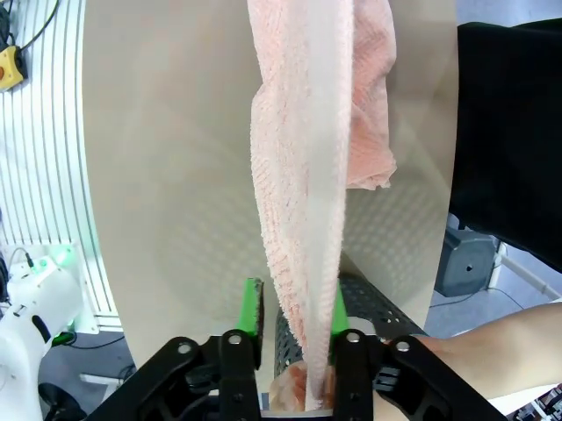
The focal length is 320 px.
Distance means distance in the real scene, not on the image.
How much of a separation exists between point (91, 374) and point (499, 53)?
2.502 meters

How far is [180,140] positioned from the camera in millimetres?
426

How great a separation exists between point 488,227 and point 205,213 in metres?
0.456

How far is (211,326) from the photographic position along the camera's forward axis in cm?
53.0

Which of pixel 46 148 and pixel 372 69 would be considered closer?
pixel 372 69

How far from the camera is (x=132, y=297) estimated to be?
0.494m

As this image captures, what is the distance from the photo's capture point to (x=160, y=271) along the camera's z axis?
0.485 metres

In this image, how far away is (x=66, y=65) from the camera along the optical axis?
0.476 meters

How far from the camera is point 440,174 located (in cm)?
49.1

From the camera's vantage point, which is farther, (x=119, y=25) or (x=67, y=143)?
(x=67, y=143)

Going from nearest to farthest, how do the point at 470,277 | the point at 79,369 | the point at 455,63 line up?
the point at 455,63 < the point at 470,277 < the point at 79,369

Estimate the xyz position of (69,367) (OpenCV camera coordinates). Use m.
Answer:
(-1.503, 1.079, 1.698)

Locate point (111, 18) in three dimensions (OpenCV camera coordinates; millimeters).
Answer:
(-249, -288, 352)

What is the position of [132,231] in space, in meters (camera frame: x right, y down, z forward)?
(-0.235, 0.024, 0.458)

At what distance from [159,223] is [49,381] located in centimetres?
244.1

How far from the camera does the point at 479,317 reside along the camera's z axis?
177.8cm

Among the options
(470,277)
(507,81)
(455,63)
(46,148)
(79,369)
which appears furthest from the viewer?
(79,369)

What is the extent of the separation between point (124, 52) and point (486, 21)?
69.77 inches

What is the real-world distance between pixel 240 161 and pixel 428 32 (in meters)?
0.367

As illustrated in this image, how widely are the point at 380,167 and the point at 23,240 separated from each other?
771mm

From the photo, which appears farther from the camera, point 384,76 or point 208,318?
point 208,318

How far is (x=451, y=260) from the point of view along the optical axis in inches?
44.38

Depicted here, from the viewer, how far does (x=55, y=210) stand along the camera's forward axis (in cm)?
56.3
